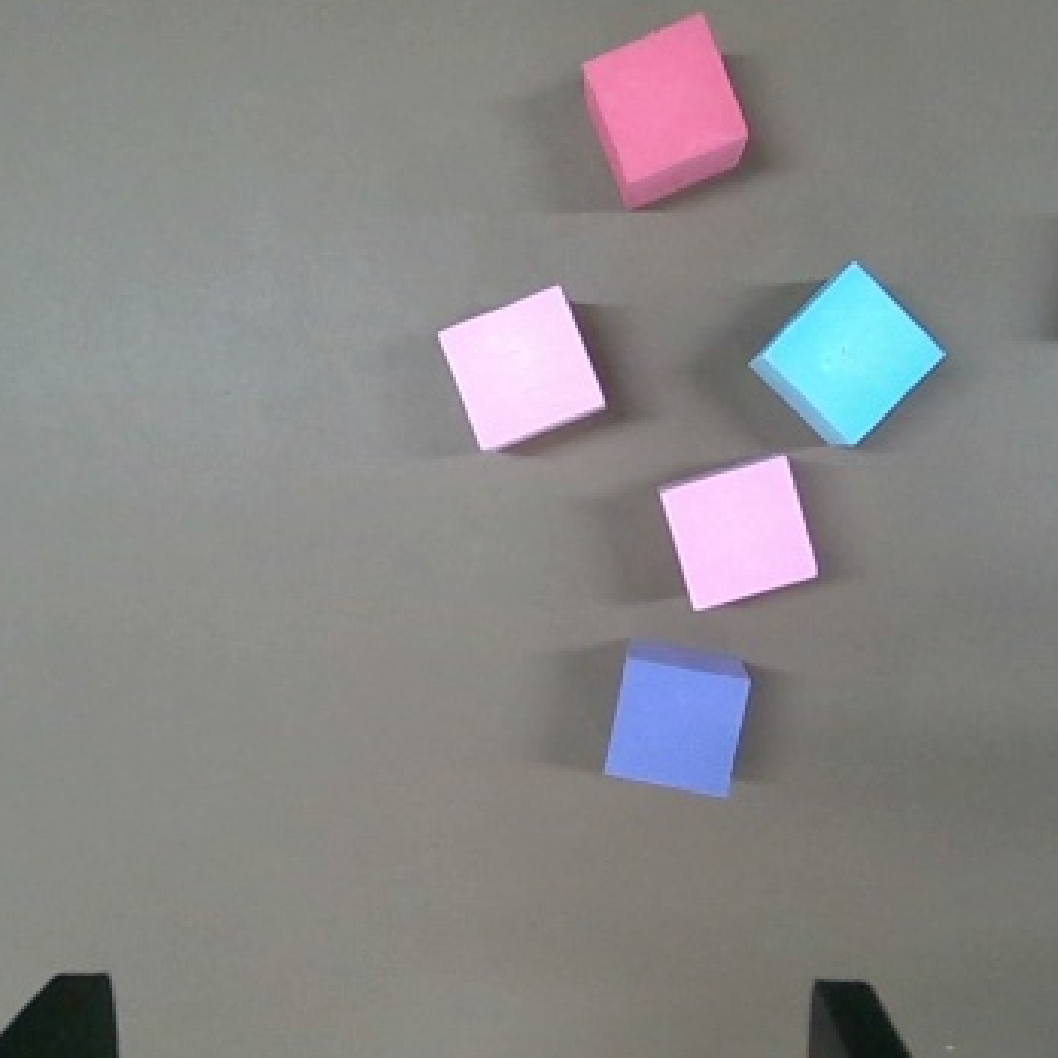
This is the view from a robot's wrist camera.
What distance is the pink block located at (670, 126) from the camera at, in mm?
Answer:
540 mm
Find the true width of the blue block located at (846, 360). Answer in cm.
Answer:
6.6 cm
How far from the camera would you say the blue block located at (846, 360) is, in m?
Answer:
0.547 m
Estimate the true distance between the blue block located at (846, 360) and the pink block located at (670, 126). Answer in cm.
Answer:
13.5 cm
